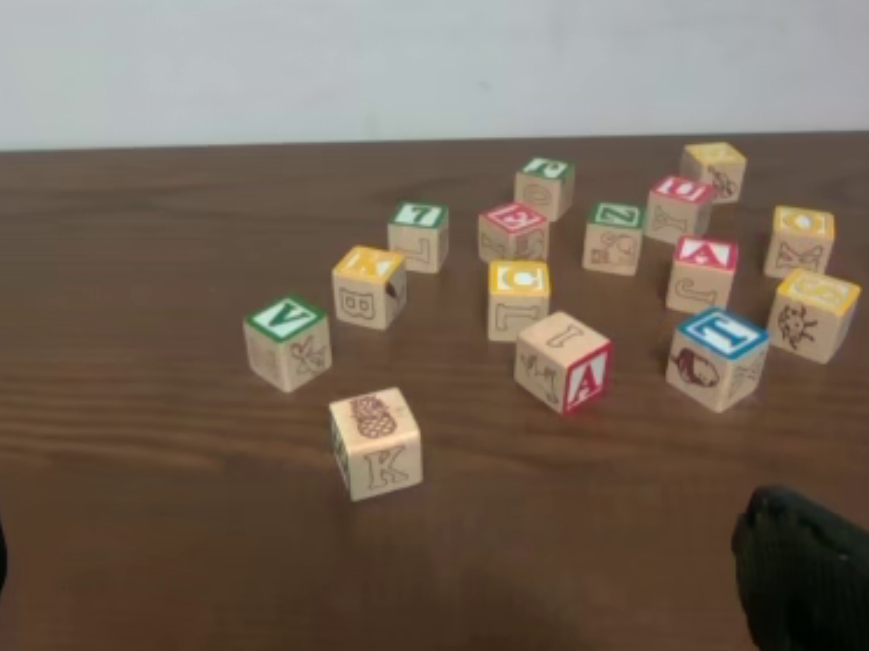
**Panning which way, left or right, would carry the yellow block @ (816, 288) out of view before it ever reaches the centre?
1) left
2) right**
1

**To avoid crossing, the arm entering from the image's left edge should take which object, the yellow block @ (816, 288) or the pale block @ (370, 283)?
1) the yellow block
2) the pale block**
2

